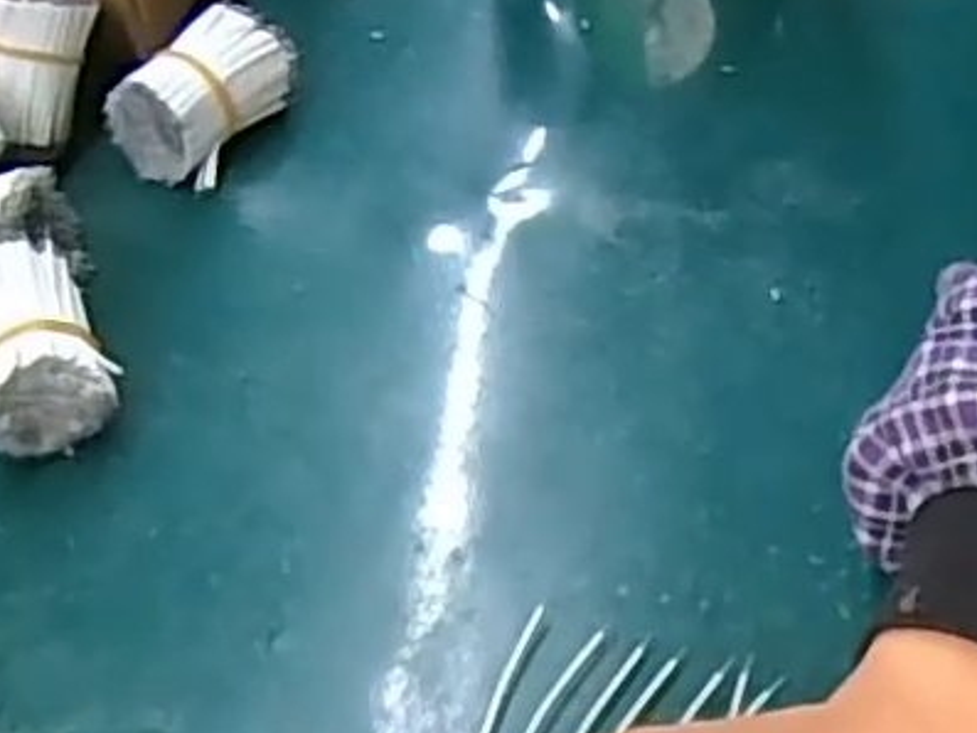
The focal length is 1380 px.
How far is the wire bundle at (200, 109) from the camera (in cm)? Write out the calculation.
Opposite edges: (280, 28), (135, 174)
Physical size ≈ 6.2 cm
Size in pixels = sqrt((280 - 135)^2 + (174 - 28)^2) = 206 px
Distance from the camera = focal length * physical size / size in pixels = 1380 * 6.2 / 206 = 41.5 cm
